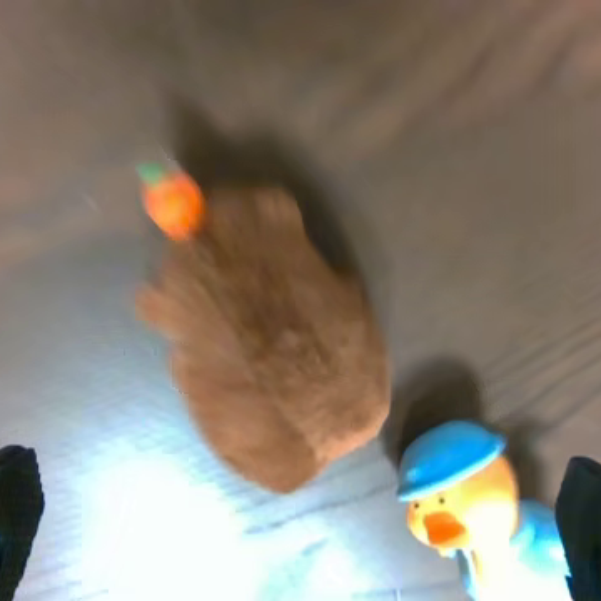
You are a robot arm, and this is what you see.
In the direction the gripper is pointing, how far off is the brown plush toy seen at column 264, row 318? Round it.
The brown plush toy seen at column 264, row 318 is 8 cm ahead.

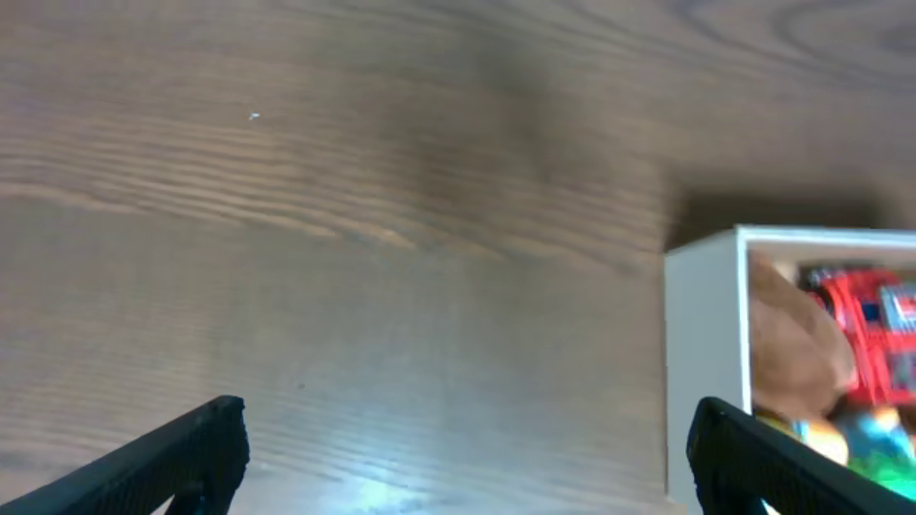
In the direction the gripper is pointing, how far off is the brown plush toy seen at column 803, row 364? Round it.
The brown plush toy seen at column 803, row 364 is 15 cm ahead.

